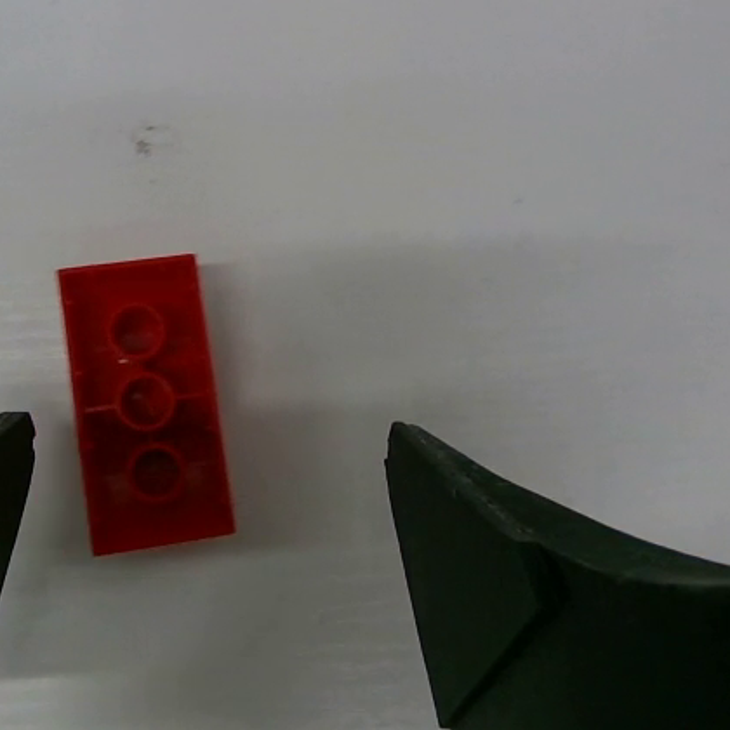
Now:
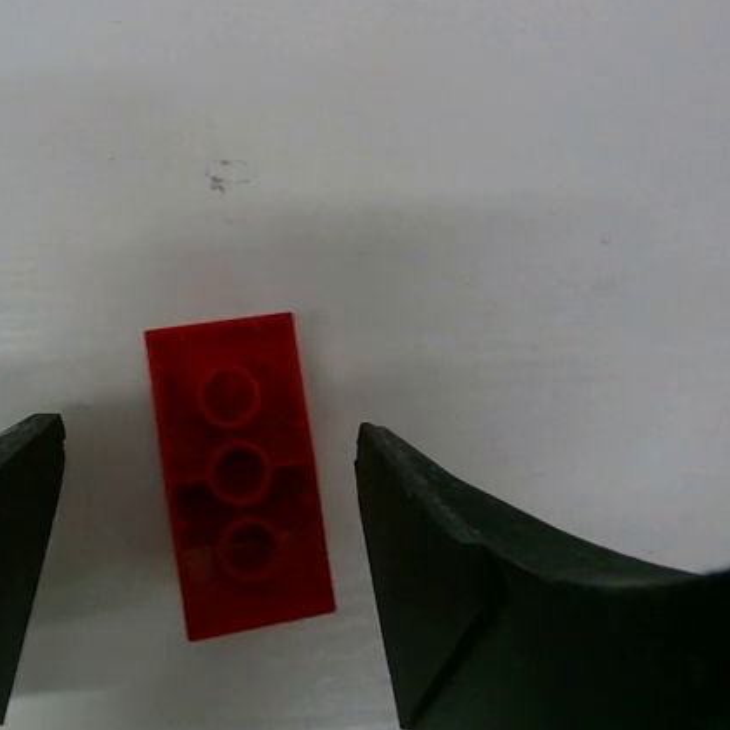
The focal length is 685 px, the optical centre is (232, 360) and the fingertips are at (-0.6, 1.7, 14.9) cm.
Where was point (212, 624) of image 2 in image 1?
[119, 541]
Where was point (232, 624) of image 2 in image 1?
[137, 542]
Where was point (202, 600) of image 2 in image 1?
[109, 519]
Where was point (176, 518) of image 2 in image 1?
[84, 442]
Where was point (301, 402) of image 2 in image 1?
[203, 339]
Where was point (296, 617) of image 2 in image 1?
[198, 537]
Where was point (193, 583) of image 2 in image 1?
[100, 502]
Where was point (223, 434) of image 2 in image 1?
[130, 366]
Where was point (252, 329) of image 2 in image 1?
[157, 269]
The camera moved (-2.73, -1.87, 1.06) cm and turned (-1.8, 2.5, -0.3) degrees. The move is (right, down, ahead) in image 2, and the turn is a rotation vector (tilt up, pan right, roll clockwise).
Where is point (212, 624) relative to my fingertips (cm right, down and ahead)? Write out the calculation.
In image 1: (119, 541)
Lens distortion: small
Without the rotation = (119, 541) rotated by (1.8, -2.5, 0.3) degrees = (88, 519)
Disparity in x = 88 − 212 = -124 px
Pixels from centre = 88 − 232 = -144 px
Depth = (focal length × move right − pixels from centre × move ahead) / disparity = (685 × (-2.73) − (-144) × 1.06) / (-124) = (-1870.05 − (-152.64)) / (-124) = -1717.41 / (-124) = 13.9 cm
Right of the camera = (x − centre x) × depth / focal length = (212 − 232) × 13.9 / 685 = -0.4 cm
Down from the camera = (y − centre y) × depth / focal length = (624 − 360) × 13.9 / 685 = 5.4 cm
From the fingertips = (right, down, depth) − fingertips = (-0.4, 5.4, 13.9) − (-0.6, 1.7, 14.9) = (0.2, 3.7, -1.0) cm
Between the fingers? maybe
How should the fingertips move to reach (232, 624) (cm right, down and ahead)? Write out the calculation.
In image 1: (137, 542)
Lens distortion: small
Without the rotation = (137, 542) rotated by (1.8, -2.5, 0.3) degrees = (106, 520)
Disparity in x = 106 − 232 = -126 px
Pixels from centre = 106 − 232 = -126 px
Depth = (focal length × move right − pixels from centre × move ahead) / disparity = (685 × (-2.73) − (-126) × 1.06) / (-126) = (-1870.05 − (-133.56)) / (-126) = -1736.49 / (-126) = 13.8 cm
Right of the camera = (x − centre x) × depth / focal length = (232 − 232) × 13.8 / 685 = 0.0 cm
Down from the camera = (y − centre y) × depth / focal length = (624 − 360) × 13.8 / 685 = 5.3 cm
From the fingertips = (right, down, depth) − fingertips = (0.0, 5.3, 13.8) − (-0.6, 1.7, 14.9) = (0.6, 3.6, -1.1) cm
Between the fingers? maybe
